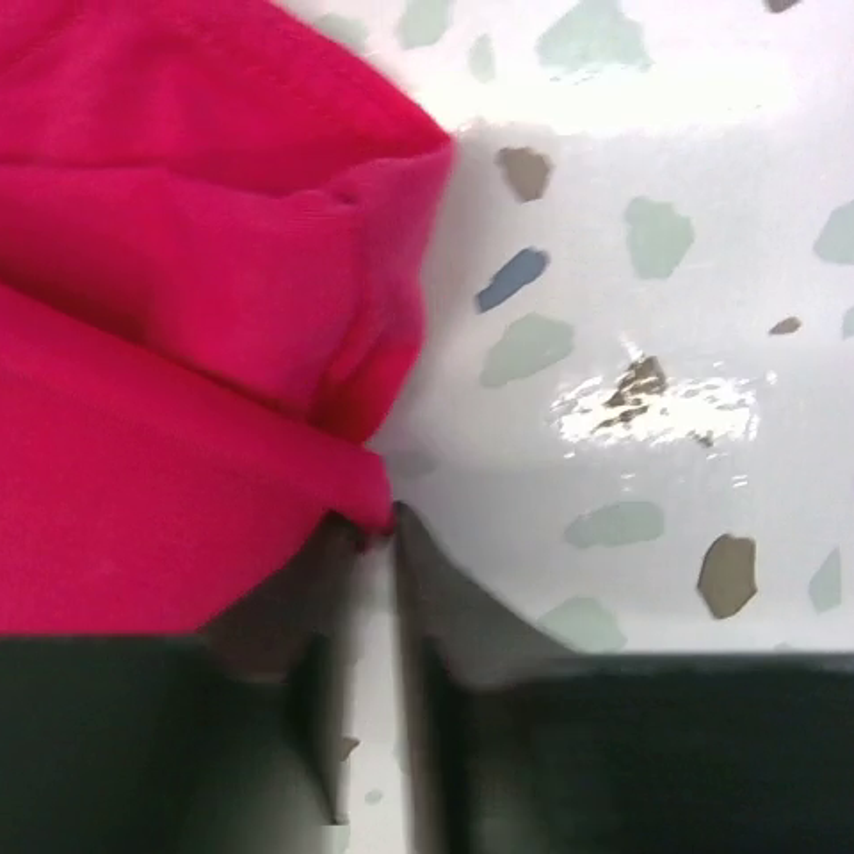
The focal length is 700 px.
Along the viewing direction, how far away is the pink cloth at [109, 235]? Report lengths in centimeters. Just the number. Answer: 12.9
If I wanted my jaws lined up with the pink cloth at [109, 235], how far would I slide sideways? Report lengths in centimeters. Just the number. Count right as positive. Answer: -4.9
